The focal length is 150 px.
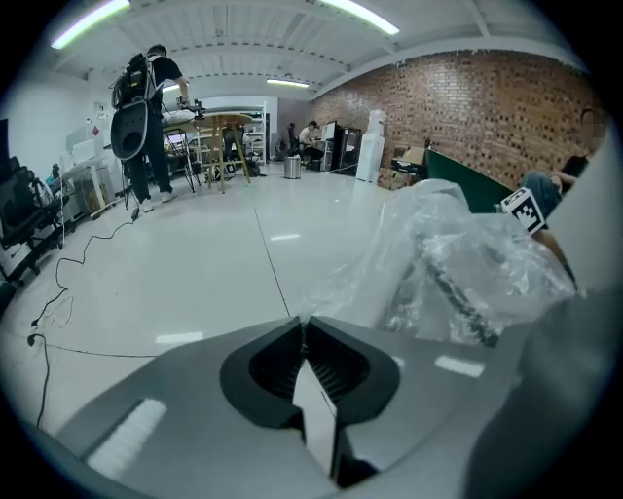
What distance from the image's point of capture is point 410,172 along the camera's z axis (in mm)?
1658

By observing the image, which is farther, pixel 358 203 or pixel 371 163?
pixel 371 163

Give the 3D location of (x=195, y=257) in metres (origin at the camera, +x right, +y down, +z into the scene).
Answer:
(-0.415, 0.037, 0.470)

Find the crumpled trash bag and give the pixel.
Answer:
(458, 258)

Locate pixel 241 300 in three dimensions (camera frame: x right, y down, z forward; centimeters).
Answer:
(-16.7, 13.6, 34.9)

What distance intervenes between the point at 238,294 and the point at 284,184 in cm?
150.5

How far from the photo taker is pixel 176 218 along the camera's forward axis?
76.2cm

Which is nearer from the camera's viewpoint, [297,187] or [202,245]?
[202,245]

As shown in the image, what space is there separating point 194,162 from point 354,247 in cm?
413.2

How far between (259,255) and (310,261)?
17.9 centimetres

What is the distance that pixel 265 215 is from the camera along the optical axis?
0.803 metres

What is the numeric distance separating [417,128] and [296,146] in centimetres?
252.1

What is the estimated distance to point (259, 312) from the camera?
1.069ft

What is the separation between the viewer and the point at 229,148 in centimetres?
277.5

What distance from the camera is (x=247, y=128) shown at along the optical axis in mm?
3523

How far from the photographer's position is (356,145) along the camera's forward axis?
2631 millimetres

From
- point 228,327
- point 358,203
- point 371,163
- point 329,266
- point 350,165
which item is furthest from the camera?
point 350,165

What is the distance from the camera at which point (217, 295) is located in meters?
0.351
